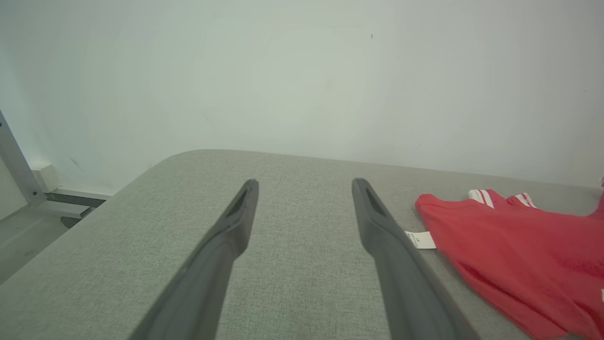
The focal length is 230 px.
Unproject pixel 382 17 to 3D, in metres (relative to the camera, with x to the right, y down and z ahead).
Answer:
(0.176, -0.312, 0.483)

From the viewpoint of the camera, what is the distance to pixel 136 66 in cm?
55.7

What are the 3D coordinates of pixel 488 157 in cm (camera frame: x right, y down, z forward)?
(50.2, -1.5, 60.0)

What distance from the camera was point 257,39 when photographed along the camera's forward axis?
0.517 meters

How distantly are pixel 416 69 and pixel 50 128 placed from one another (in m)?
1.022

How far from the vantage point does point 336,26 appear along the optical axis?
0.496m

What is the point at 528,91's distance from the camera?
52.6 cm

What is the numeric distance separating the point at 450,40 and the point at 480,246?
473 mm

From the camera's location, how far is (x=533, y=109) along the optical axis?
0.542 meters

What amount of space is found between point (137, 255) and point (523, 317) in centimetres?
36.1

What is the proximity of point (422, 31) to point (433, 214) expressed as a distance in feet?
1.392

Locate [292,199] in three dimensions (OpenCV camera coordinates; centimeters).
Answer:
(-1.2, 5.1, 31.2)

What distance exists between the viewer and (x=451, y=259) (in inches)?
8.70

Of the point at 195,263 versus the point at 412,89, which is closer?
the point at 195,263

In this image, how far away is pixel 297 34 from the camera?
0.507 metres

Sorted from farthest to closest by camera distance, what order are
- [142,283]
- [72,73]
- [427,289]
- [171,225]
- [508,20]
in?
[72,73], [508,20], [171,225], [142,283], [427,289]

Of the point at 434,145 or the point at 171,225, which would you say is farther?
the point at 434,145

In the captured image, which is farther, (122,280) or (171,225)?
(171,225)

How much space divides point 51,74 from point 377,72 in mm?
847

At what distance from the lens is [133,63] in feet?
1.821

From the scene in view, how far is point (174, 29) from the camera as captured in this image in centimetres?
51.8

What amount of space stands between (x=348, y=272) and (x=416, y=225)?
0.117 m

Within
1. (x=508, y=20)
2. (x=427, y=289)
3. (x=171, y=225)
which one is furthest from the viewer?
(x=508, y=20)
